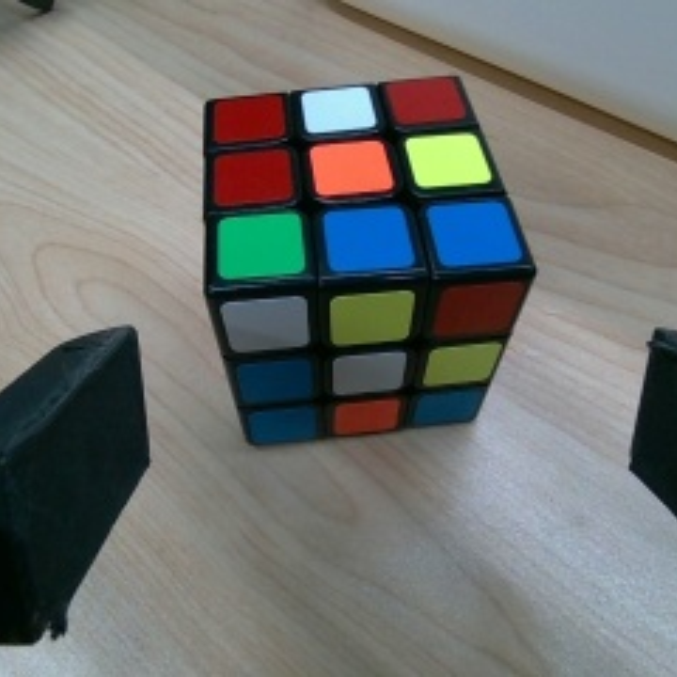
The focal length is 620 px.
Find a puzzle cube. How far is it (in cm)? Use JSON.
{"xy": [356, 255], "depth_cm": 10.4}
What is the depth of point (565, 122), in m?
0.214
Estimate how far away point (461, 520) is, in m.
0.136
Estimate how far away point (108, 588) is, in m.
0.129
